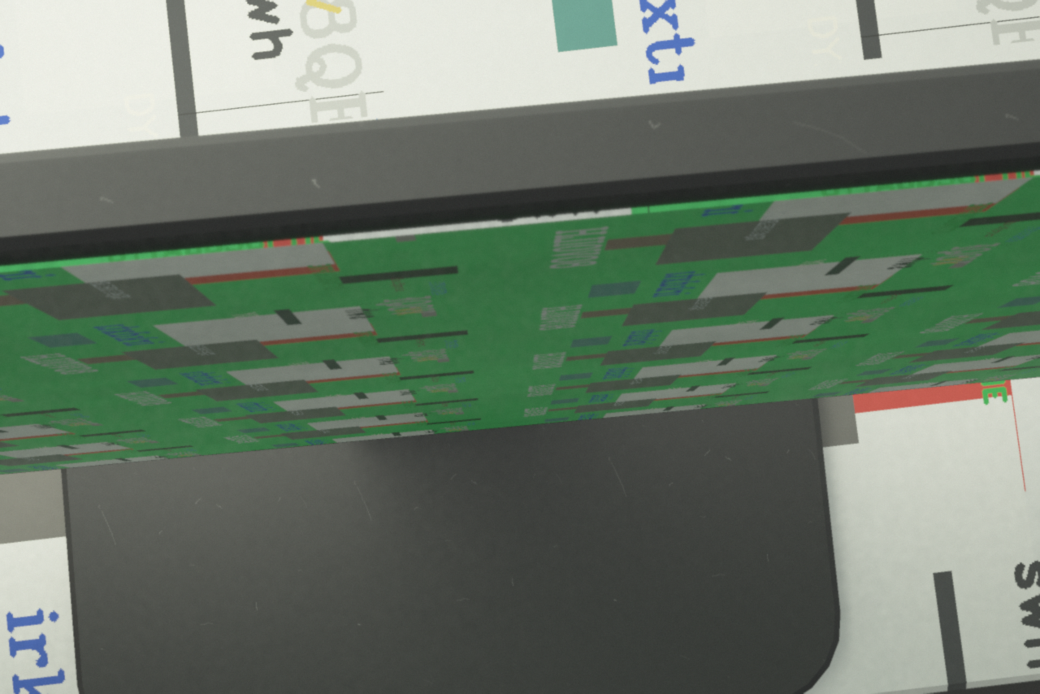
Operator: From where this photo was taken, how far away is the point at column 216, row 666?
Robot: Its depth is about 0.610 m.
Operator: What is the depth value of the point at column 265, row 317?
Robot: Maybe 0.231 m.
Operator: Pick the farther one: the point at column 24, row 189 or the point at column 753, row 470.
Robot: I'd go with the point at column 753, row 470.
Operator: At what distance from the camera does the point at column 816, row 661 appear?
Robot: 0.612 m, roughly.
